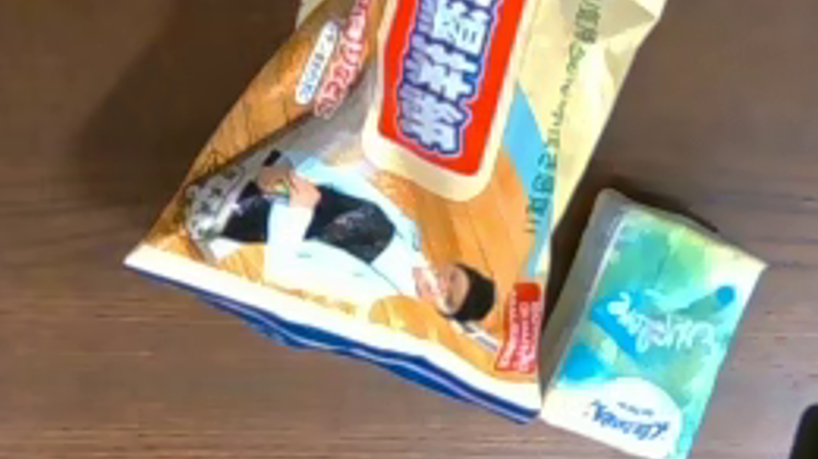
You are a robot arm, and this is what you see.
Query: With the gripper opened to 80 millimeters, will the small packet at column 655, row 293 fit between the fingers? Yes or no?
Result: yes
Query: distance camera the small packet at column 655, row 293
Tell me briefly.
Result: Approximately 316 millimeters.
